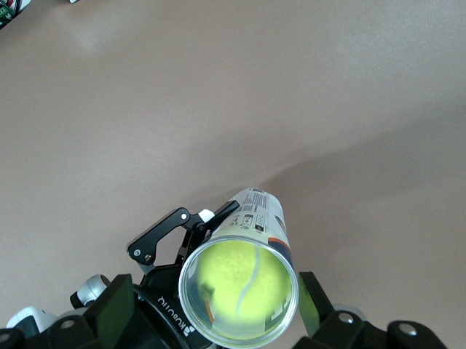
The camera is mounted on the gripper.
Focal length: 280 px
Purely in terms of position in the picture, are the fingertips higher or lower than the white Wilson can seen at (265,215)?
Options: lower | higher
lower
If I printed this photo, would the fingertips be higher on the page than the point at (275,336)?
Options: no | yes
yes
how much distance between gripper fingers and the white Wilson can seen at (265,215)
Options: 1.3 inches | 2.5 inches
2.5 inches
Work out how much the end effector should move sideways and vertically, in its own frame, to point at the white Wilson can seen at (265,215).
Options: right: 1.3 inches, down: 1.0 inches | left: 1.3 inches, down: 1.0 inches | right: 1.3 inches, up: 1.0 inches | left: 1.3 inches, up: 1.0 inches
right: 1.3 inches, up: 1.0 inches
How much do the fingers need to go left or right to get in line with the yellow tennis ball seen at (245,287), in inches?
Right: 0.7 inches
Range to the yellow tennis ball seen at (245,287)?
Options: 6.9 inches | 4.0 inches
6.9 inches
